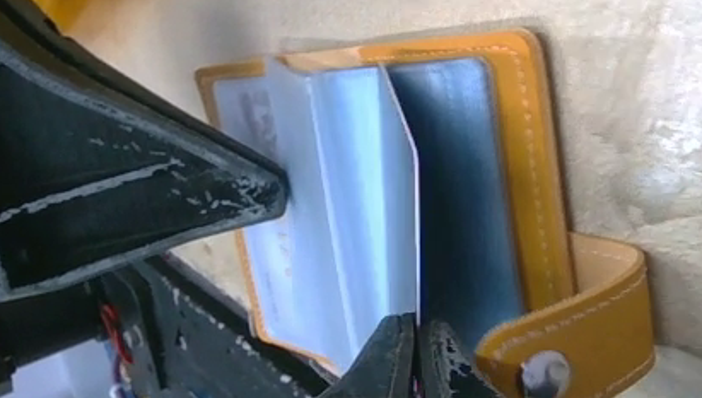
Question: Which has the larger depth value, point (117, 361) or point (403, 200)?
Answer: That's point (117, 361).

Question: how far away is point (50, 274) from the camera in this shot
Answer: Depth: 0.214 m.

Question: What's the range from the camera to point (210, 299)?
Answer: Approximately 0.369 m.

